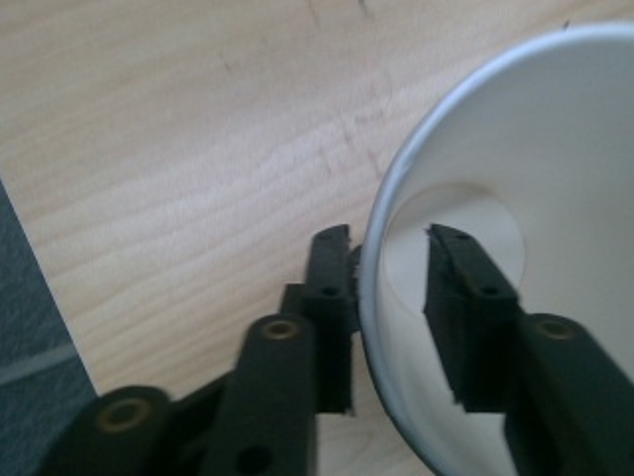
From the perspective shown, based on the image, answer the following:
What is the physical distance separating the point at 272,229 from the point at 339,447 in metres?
0.101

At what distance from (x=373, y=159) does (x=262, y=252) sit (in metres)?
0.064

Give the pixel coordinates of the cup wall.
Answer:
(619,199)

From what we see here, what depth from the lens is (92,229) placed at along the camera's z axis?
193 mm

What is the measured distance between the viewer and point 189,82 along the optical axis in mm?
190

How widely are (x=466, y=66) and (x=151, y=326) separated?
180mm

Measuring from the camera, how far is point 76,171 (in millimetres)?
193

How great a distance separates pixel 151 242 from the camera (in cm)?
19.3

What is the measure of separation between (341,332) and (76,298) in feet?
0.526

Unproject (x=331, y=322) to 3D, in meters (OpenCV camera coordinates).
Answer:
(0.003, 0.015, 0.078)

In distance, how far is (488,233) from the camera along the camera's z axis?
18.3 centimetres

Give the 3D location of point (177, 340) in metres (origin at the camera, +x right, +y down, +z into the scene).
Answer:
(-0.061, 0.045, 0.193)

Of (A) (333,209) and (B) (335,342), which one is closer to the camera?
(B) (335,342)

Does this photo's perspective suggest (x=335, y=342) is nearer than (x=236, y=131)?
Yes

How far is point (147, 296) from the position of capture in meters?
0.193

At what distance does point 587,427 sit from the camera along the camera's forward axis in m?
0.049

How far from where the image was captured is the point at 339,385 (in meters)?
0.078
